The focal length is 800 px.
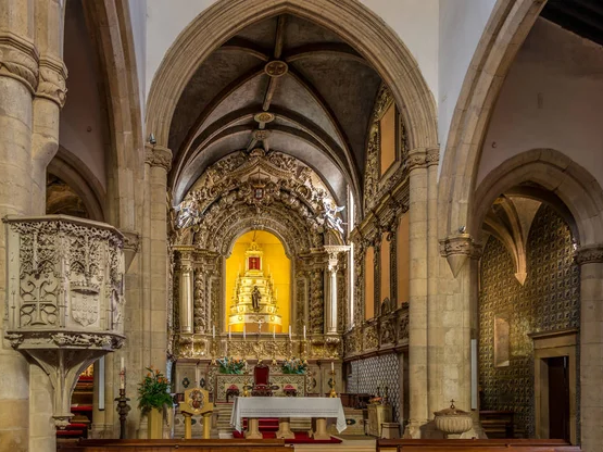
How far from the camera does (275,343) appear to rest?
24.7 metres

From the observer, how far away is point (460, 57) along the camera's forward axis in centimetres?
1296

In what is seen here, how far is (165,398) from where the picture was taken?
11494 mm

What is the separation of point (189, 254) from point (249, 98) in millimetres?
5288

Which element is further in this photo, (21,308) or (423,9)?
(423,9)

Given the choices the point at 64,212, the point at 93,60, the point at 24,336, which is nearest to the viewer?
the point at 24,336

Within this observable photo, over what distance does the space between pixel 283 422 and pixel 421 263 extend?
423 centimetres

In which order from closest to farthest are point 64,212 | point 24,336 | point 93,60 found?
point 24,336
point 93,60
point 64,212

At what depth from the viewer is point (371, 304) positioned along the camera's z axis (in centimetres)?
2031

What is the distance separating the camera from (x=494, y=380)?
796 inches

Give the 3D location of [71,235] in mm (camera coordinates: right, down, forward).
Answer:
(-1599, 64, 5566)

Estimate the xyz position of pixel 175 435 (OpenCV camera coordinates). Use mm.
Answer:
(-2816, 4672, 17933)

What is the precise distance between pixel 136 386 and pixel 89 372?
10152 mm

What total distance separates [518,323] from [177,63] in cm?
1013

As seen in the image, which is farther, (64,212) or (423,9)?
(64,212)

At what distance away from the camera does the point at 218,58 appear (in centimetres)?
1917

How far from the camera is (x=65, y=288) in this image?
550cm

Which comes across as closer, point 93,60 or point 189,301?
point 93,60

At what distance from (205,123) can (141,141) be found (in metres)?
9.11

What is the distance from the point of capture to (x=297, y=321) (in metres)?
25.5

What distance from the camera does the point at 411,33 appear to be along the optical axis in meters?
14.2

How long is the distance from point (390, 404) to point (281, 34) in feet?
27.7

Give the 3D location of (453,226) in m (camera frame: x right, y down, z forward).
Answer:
(2.49, 0.01, 13.20)
